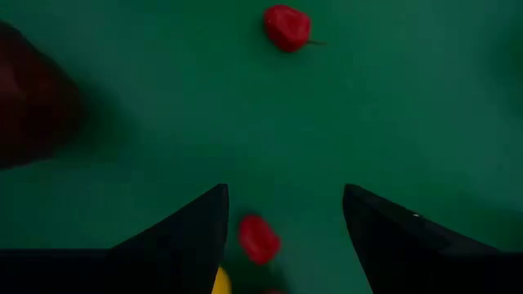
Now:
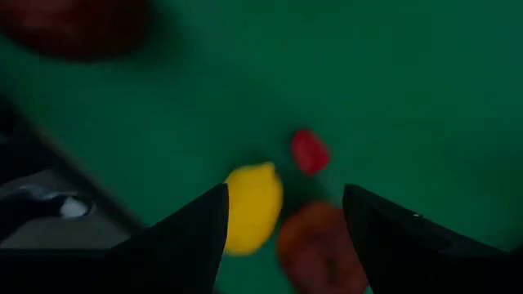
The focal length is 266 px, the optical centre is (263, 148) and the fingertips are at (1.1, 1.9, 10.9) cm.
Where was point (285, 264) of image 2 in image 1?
out of view
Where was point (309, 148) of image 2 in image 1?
[258, 233]
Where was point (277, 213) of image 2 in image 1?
out of view
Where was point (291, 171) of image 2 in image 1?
[241, 262]
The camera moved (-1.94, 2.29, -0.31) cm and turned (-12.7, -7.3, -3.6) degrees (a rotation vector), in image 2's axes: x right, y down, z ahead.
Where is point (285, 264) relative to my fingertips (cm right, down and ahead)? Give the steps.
In image 1: out of view, so can't triangulate
Estimated depth ≈ 18.2 cm
Right of the camera = (x − centre x) × depth / focal length = (285 − 263) × 18.2 / 266 = 1.5 cm
Down from the camera = (y − centre y) × depth / focal length = (264 − 148) × 18.2 / 266 = 7.9 cm
Offset = (right, down, depth) − fingertips = (1.5, 7.9, 18.2) − (1.1, 1.9, 10.9) = (0.4, 6.0, 7.3) cm
Is that point where the fingertips would close? no
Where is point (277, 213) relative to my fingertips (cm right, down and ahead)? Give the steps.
In image 1: out of view, so can't triangulate
Estimated depth ≈ 19.3 cm
Right of the camera = (x − centre x) × depth / focal length = (277 − 263) × 19.3 / 266 = 1.0 cm
Down from the camera = (y − centre y) × depth / focal length = (213 − 148) × 19.3 / 266 = 4.7 cm
Offset = (right, down, depth) − fingertips = (1.0, 4.7, 19.3) − (1.1, 1.9, 10.9) = (-0.1, 2.8, 8.4) cm
Is that point where the fingertips would close? no
